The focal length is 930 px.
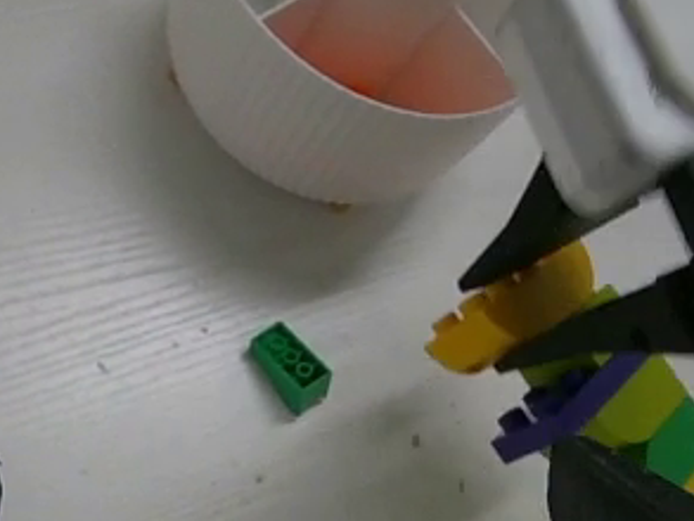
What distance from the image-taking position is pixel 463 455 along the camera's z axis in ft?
1.274

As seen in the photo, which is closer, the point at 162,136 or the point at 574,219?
the point at 574,219

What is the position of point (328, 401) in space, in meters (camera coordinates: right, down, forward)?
(-0.008, 0.058, 0.375)

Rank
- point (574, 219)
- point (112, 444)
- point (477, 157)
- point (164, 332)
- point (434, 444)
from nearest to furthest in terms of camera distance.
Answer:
1. point (574, 219)
2. point (112, 444)
3. point (164, 332)
4. point (434, 444)
5. point (477, 157)

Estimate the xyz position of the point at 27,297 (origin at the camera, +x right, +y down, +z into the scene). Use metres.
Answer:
(-0.121, 0.014, 0.344)

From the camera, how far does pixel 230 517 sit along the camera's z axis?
13.40 inches

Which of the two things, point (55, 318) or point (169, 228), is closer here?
point (55, 318)

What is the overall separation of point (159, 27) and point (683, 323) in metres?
0.283

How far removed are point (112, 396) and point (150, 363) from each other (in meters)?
0.020

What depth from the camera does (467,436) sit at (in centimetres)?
39.3

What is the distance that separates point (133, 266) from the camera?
36.5 cm

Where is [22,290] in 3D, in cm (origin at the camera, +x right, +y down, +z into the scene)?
(-12.3, 1.1, 34.5)

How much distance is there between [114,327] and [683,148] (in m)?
0.253

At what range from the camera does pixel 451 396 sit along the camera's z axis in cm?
39.7

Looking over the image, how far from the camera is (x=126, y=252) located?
14.43 inches

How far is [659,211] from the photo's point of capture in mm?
486

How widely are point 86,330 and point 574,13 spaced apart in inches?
9.69

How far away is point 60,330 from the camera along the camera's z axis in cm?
34.4

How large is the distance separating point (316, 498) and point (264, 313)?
0.255 ft

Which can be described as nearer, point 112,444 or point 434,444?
point 112,444

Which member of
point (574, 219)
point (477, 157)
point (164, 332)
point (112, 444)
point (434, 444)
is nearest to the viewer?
point (574, 219)

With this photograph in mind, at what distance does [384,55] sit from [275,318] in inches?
4.41

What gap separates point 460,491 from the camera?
38.2 cm
